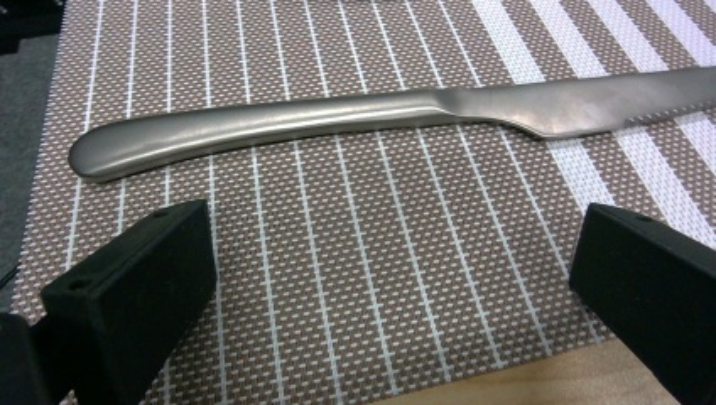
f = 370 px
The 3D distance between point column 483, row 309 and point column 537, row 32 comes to 106 millimeters.
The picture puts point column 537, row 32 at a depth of 136 millimeters.
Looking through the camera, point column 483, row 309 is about 93 millimeters away.
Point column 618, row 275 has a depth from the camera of 73 millimeters.
